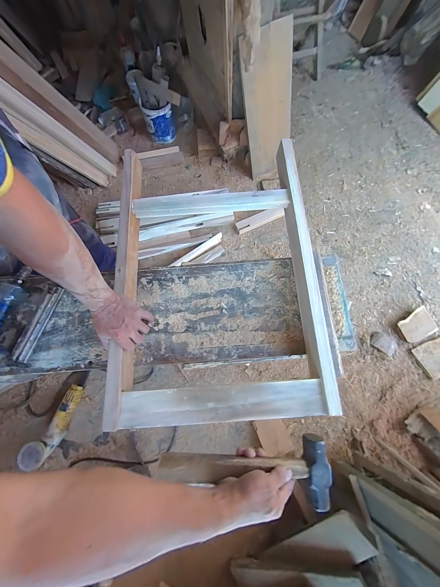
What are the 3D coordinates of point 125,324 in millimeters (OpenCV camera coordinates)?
(-202, 66, 419)

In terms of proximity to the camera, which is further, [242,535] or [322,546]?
[242,535]

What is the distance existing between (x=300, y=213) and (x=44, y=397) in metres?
1.308

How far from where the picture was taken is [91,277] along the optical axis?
0.341 metres

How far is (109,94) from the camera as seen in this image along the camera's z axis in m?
1.521

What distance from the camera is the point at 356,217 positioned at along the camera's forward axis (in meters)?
1.122

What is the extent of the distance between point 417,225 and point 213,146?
1265 mm

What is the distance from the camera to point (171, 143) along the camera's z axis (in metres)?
1.361

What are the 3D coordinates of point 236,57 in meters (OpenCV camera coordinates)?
(0.079, -1.101, 0.916)

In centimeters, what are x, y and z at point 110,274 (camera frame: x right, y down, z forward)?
(-30.0, -5.1, 54.0)

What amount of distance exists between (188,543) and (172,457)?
0.107 meters

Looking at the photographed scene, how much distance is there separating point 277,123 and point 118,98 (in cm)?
127.1

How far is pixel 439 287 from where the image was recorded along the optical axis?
99.3 cm

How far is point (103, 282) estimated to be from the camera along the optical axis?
38.2cm

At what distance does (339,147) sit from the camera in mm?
1276

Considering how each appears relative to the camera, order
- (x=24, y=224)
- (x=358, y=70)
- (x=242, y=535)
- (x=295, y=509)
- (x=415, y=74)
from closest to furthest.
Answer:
(x=24, y=224), (x=295, y=509), (x=242, y=535), (x=415, y=74), (x=358, y=70)

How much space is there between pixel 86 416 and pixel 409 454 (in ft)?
4.400

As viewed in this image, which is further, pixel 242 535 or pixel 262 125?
pixel 262 125

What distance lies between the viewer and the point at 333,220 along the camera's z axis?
112.8 cm

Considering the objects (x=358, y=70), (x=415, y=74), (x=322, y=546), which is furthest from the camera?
(x=358, y=70)

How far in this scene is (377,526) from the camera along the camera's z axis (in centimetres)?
60.9

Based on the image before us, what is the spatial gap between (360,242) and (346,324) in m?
0.812

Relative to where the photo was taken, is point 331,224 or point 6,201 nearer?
point 6,201
